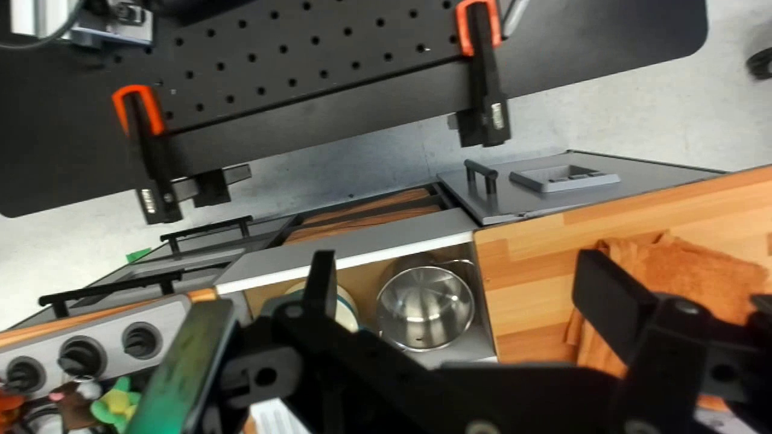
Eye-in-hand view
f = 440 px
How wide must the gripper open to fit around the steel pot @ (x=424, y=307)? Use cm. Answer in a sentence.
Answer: Edge to edge, the steel pot @ (x=424, y=307) spans 13.2 cm.
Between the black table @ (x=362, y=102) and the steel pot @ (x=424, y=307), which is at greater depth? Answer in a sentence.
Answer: Between the steel pot @ (x=424, y=307) and the black table @ (x=362, y=102), the one that lies farther from the camera is the steel pot.
